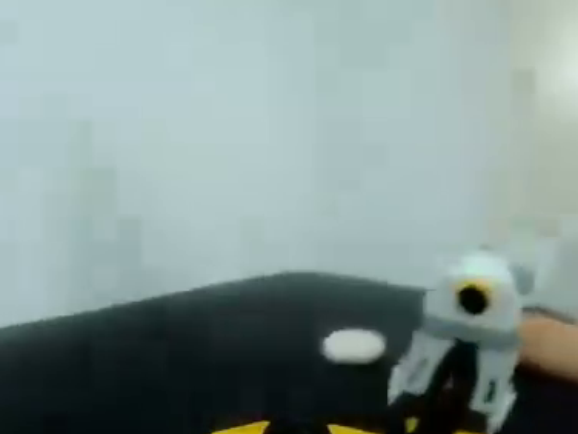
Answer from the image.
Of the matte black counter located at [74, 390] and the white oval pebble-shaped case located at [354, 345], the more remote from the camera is the white oval pebble-shaped case.
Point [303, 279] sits 0.762 m from the camera.
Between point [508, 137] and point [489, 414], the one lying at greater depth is point [508, 137].
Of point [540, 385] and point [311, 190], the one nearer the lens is point [540, 385].
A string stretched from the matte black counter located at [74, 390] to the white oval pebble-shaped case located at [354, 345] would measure 0.287 m.
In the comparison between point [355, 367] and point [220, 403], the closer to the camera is point [220, 403].
